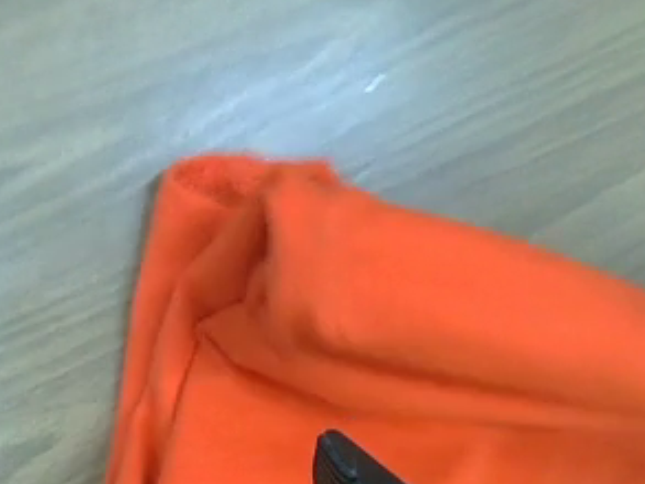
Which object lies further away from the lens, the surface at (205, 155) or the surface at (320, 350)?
The surface at (205, 155)

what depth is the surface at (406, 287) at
Approx. 21.8 cm

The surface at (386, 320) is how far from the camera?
Approx. 21.6 cm

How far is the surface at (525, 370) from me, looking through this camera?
Approx. 22.7 cm

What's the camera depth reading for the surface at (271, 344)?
Approx. 23.1 cm

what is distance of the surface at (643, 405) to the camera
Approx. 23.9 cm

